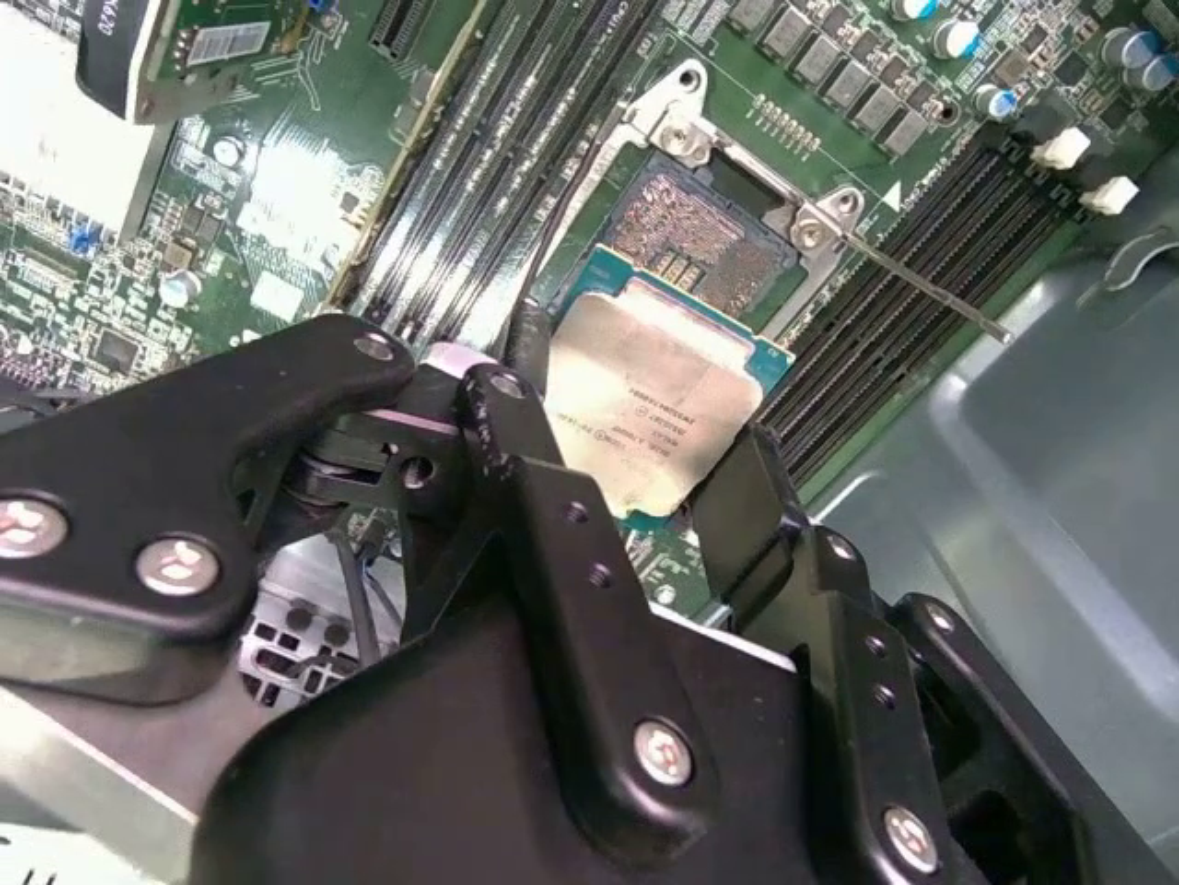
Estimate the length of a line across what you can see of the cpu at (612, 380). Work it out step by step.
Physical size ≈ 4.2 cm
Opposite edges: (550, 343), (727, 449)
Apparent size = √((727 - 550)² + (449 - 343)²) = 206 px
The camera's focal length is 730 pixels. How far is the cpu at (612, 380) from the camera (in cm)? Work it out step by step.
Depth = focal length · physical size / apparent size = 730 · 4.2 / 206 = 14.9 cm
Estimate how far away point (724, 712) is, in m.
0.079
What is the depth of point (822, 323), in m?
0.221
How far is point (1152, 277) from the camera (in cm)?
18.8
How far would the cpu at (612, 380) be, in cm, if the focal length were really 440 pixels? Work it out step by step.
Depth = focal length · physical size / apparent size = 440 · 4.2 / 206 = 9.0 cm
